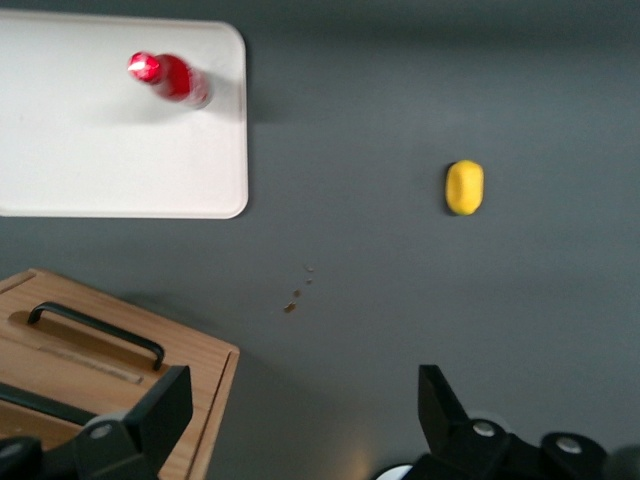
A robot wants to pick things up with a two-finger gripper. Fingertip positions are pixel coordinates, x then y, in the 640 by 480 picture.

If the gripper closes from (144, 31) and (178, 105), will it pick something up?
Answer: Yes

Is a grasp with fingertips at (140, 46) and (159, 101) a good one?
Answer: Yes

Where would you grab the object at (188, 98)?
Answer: [[153, 41], [163, 102]]

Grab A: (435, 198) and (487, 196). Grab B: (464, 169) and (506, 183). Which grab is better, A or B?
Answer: A

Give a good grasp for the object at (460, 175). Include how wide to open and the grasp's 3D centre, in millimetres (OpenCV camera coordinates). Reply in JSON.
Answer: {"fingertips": [[452, 215], [476, 161]], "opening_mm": 87, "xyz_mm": [212, -78, 585]}

